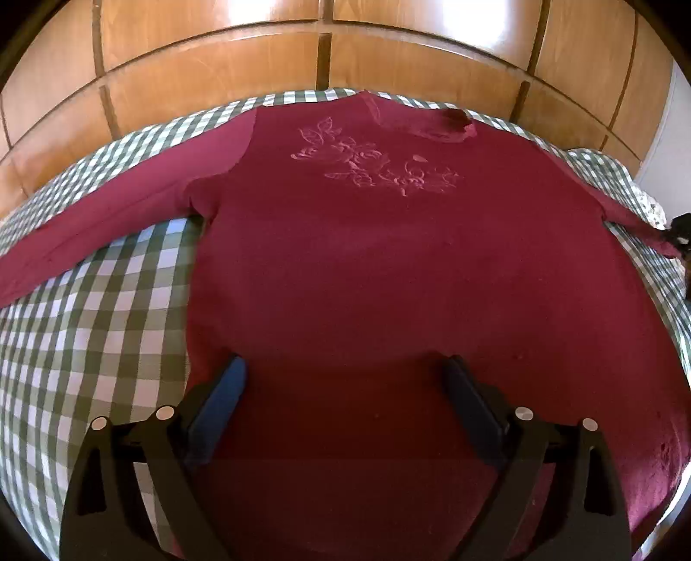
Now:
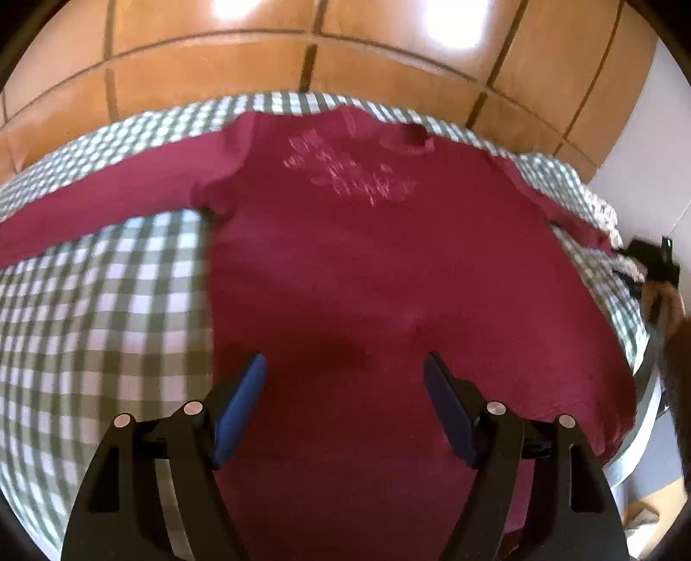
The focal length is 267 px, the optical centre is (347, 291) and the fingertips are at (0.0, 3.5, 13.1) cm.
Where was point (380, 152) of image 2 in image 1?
[411, 141]
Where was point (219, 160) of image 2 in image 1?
[216, 160]
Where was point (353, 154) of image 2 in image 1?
[379, 144]
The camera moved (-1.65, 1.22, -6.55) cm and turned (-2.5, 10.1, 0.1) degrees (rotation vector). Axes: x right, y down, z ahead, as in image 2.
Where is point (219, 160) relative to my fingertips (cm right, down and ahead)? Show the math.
In image 1: (216, 160)
Lens distortion: large, but it mostly cancels out here
Without the rotation = (216, 160) rotated by (2.5, -10.1, -0.1) degrees = (147, 129)
Disparity in x = 147 - 219 = -72 px
Pixels from centre = 147 - 347 = -200 px
Depth = (focal length * move right - pixels from centre * move ahead) / disparity = (267 * (-1.65) - (-200) * (-6.55)) / (-72) = (-440.55 - 1310) / (-72) = -1750.55 / (-72) = 24.3 cm
Right of the camera ~ -14.0 cm
Down from the camera ~ -14.3 cm
From the fingertips = (right, down, depth) - fingertips = (-14.0, -14.3, 24.3) - (0.0, 3.5, 13.1) = (-14.0, -17.8, 11.2) cm
Between the fingers? no
